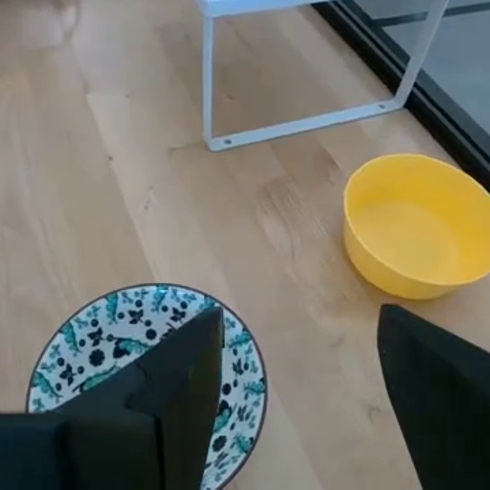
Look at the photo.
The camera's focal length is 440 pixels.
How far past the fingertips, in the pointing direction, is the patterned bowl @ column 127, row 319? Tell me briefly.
Approximately 13.5 centimeters.
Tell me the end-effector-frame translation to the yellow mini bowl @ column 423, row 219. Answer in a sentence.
It's 13.0 centimeters right, 5.1 centimeters down and 25.9 centimeters forward in the gripper's frame.
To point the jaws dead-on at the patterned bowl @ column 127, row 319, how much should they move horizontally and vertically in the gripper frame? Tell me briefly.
You'd move 8.7 centimeters left and 7.6 centimeters down.
